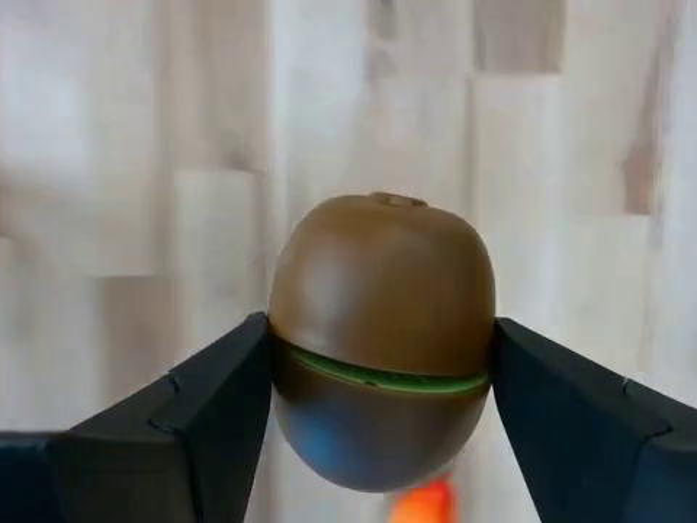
Verify: pixel (693, 317) has smaller depth from the camera than the brown kiwi @ (382, 304). Return a boolean.
Answer: False
Pixel (263, 89) — depth? A rough figure will do.
Answer: I'd say 21 cm.
the depth at pixel (600, 69)? A rough figure will do.
Answer: Pixel (600, 69) sits about 21 cm away.
Tell me how far it is between pixel (693, 317) and the brown kiwi @ (382, 304). A rough figure will do.
Answer: I get 20 cm.
What's the distance to pixel (511, 252) from the camera position? A rough figure will do.
Answer: Roughly 22 cm from the viewpoint.
Pixel (606, 230) is how far from pixel (511, 252)? A rough figure will do.
Answer: 4 cm or so.
what depth is pixel (606, 230) at
A rough figure will do.
Answer: It's roughly 22 cm from the lens.
